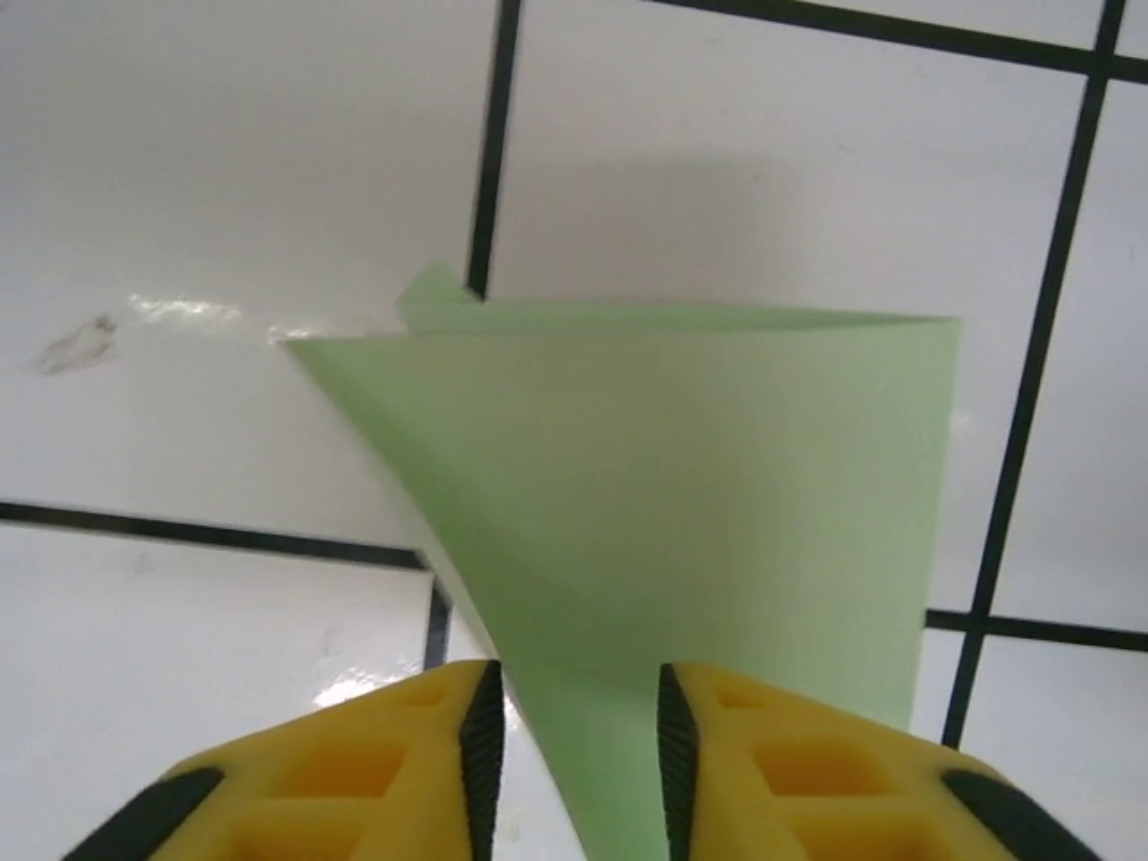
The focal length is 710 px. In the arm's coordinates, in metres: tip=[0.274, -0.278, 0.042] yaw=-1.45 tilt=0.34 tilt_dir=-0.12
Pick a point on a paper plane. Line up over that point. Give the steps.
Paper plane: pixel (682, 503)
Going straight down, the gripper lands at: (563, 599)
Gap right in the picture ≈ 0.021 m
Gap up in the picture ≈ 0.019 m
Picture right, in the arm's axes = (cos(yaw), sin(yaw)) = (cos(-1.45), sin(-1.45)) = (0.121, -0.993)
Picture up, in the arm's axes = (-sin(yaw), cos(yaw)) = (0.993, 0.121)
Move = gap right × picture right + gap up × picture up = 0.021 × (0.121, -0.993) + 0.019 × (0.993, 0.121) = (0.021, -0.019) m
Goal = tip + move = (0.274, -0.278) + (0.021, -0.019) = (0.295, -0.297) m
Distance to move = √(0.021² + (-0.019)²) = 0.028 m
Lined up before moving (within 0.02 m)? 0.028 ≥ 0.02, so no
